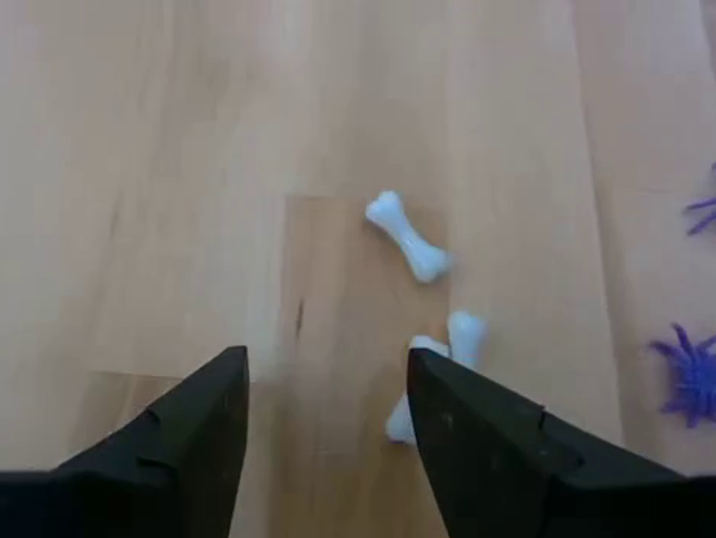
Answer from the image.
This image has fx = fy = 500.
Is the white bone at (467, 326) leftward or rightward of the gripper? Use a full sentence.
Aligning the TCP with the white bone at (467, 326) requires a shift to the right.
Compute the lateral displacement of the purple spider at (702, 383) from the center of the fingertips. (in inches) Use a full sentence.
In the left-right direction, the purple spider at (702, 383) is displaced from the claw by 3.8 in right.
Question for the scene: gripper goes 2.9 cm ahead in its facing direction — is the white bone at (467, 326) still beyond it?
no
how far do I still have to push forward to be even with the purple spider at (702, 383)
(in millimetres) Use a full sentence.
For the fingertips to be even with the purple spider at (702, 383), the arm must advance 14 mm.
